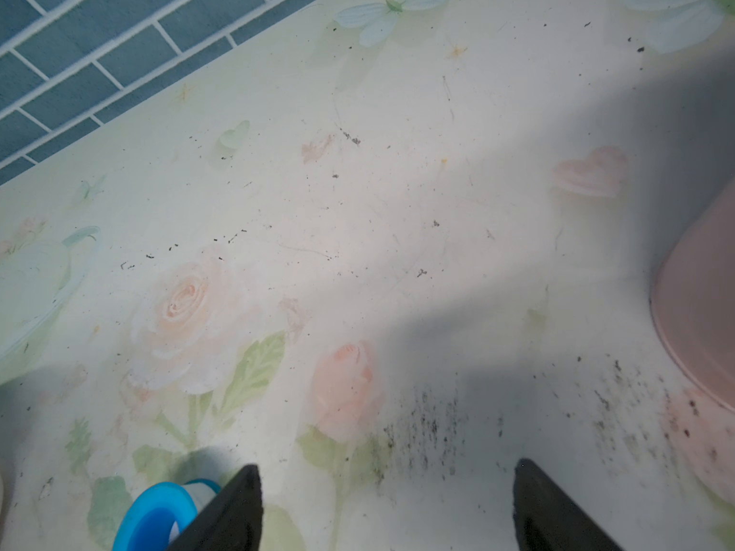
(1) For this image, determine the depth of the surface at (260,445).
a. 182 millimetres b. 320 millimetres c. 104 millimetres
Solution: a. 182 millimetres
(2) For this image, determine the depth of the surface at (237,162).
a. 307 millimetres b. 213 millimetres
Solution: a. 307 millimetres
(3) For this image, determine the depth of the surface at (328,346).
a. 810 millimetres b. 396 millimetres c. 1659 millimetres d. 193 millimetres
Solution: d. 193 millimetres
(4) For this image, determine the depth of the surface at (558,94).
a. 320 millimetres b. 214 millimetres c. 478 millimetres
Solution: b. 214 millimetres
(5) For this image, determine the depth of the surface at (371,309).
a. 194 millimetres b. 112 millimetres c. 338 millimetres
Solution: a. 194 millimetres
(6) For this image, determine the depth of the surface at (159,356).
a. 238 millimetres b. 114 millimetres c. 54 millimetres
Solution: a. 238 millimetres
